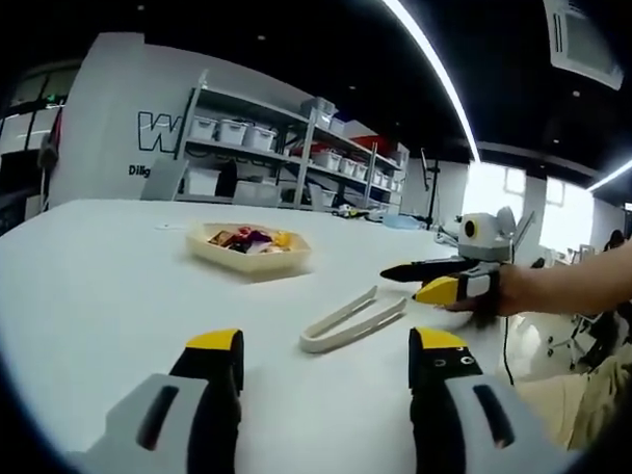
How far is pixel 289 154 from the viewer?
2.882 m

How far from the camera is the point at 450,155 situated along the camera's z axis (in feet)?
15.015

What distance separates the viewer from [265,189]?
6.919 feet

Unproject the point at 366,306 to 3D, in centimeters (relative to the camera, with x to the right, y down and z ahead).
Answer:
(5.9, 8.2, 24.6)

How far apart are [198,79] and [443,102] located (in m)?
3.720

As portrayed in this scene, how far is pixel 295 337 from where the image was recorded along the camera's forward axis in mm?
170

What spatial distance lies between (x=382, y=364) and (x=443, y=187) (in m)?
5.876

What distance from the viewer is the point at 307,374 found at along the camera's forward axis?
0.129 m

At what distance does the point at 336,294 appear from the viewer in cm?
26.9

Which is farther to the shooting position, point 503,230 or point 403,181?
point 403,181

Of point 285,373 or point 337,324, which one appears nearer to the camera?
point 285,373

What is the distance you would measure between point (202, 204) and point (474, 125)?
462.1 cm

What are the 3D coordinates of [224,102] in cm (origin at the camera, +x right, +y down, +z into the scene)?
(-106.2, -152.3, 199.5)

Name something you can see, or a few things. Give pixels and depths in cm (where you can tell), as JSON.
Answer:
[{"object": "shallow beige tray", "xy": [252, 260], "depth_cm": 26.4}, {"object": "white table", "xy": [90, 286]}]

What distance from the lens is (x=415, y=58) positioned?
187.6 centimetres

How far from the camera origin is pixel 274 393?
10.7 cm

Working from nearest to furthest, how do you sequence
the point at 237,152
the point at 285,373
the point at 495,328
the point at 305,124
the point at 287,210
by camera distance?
the point at 285,373 < the point at 495,328 < the point at 287,210 < the point at 237,152 < the point at 305,124

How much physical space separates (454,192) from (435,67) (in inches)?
151.04
